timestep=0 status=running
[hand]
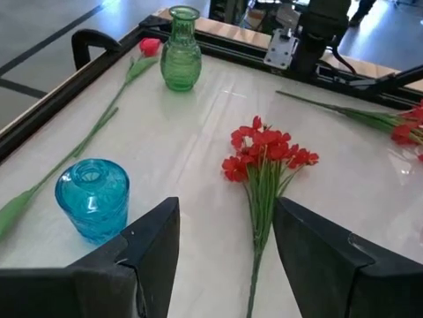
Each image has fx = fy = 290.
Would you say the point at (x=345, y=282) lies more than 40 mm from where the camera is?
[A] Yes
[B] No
[A]

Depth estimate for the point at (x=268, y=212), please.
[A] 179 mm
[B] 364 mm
[B]

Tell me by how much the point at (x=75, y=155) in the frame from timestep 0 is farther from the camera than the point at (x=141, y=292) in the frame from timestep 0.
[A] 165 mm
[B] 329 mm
[B]

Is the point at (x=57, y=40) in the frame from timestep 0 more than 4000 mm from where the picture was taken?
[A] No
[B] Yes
[A]

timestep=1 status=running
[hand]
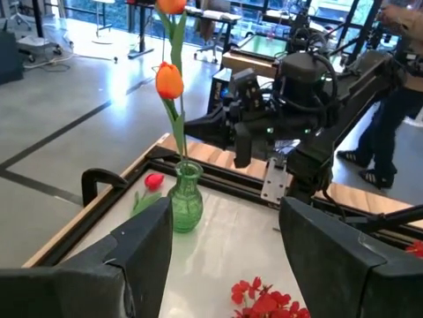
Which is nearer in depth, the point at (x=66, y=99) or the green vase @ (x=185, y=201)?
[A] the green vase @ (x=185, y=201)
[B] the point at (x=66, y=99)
[A]

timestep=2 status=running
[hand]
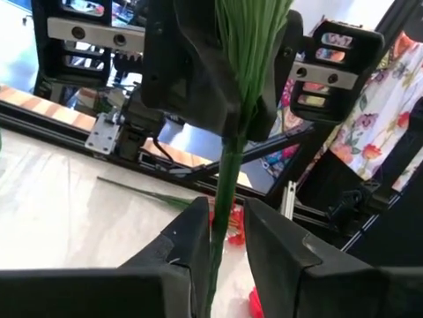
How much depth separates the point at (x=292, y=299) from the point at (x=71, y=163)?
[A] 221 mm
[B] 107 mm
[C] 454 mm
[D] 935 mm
[C]

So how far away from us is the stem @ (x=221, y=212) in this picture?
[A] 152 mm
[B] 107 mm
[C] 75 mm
[B]

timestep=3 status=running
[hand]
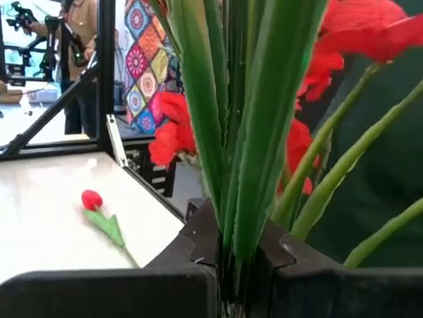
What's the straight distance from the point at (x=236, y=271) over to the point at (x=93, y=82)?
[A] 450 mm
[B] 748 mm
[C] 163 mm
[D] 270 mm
[B]

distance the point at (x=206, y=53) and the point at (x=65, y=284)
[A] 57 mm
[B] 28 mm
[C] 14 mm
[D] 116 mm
[A]

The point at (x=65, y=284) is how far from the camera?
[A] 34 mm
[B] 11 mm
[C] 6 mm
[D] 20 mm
[A]

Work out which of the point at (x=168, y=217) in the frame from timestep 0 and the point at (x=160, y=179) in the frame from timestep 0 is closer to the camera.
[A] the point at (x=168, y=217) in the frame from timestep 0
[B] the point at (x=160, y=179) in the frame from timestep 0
[A]

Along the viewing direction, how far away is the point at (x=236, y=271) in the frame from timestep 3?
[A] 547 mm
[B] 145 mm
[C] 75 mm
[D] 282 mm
[C]

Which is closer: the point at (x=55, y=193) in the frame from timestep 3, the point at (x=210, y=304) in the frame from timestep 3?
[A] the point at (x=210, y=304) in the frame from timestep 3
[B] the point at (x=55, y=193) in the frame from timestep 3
[A]

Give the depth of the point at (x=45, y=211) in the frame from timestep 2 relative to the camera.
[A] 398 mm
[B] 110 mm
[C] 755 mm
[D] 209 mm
[A]

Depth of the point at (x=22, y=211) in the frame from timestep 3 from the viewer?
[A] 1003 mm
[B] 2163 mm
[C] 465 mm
[C]

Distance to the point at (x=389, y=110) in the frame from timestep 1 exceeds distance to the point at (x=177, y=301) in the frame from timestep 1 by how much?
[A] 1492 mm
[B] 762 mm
[A]

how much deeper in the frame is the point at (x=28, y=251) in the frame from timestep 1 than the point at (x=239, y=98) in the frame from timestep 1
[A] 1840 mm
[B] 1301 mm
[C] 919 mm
[C]

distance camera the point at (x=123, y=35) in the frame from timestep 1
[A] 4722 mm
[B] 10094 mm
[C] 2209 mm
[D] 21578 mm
[A]

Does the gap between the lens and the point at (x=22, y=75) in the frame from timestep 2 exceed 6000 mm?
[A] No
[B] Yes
[A]

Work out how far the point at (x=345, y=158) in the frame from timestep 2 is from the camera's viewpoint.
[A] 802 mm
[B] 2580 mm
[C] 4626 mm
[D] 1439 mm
[B]

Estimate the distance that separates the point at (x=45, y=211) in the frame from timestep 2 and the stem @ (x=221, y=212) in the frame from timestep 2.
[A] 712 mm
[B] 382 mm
[B]

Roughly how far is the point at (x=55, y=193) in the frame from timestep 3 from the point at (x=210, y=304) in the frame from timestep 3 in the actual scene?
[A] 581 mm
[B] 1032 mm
[A]

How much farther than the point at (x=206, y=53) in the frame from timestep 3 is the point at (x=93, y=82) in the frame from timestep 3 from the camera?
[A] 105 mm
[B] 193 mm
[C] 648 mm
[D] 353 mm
[C]

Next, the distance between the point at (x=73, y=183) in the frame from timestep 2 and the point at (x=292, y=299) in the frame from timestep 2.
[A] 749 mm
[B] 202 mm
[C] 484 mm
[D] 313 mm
[C]

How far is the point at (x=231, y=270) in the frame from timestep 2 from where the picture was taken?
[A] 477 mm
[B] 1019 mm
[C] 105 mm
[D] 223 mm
[A]

